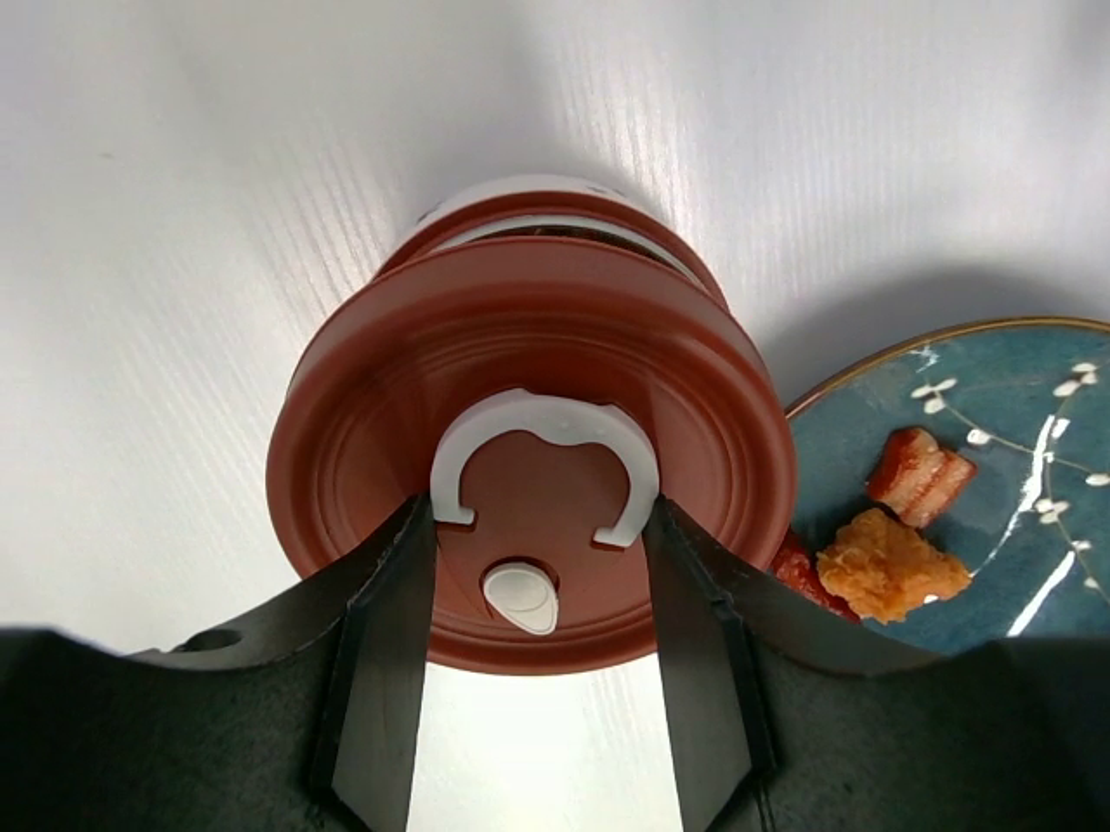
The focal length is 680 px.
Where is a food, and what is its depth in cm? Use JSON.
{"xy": [920, 477], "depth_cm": 25.3}
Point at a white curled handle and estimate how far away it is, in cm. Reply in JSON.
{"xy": [557, 420], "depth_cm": 12.7}
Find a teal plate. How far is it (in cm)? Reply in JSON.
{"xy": [1012, 394], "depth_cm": 24.3}
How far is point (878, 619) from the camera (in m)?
0.084
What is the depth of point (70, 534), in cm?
25.9
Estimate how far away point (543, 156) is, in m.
0.204
